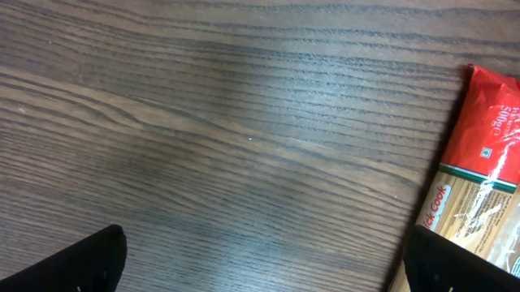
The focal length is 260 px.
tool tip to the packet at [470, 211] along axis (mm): 61
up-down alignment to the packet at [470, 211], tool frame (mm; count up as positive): -38
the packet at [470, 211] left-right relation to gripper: right
